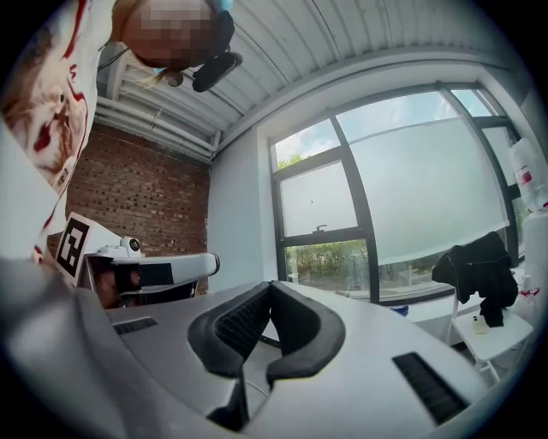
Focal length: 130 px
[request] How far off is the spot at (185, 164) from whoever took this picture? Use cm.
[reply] 175.2 cm
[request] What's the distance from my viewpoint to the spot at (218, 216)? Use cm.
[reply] 175.5 cm
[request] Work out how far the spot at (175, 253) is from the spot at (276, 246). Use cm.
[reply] 134.9 cm
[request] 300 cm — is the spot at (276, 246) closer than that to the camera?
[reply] yes
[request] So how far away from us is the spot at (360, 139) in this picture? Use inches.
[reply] 44.4 in
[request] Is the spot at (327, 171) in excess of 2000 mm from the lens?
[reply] no
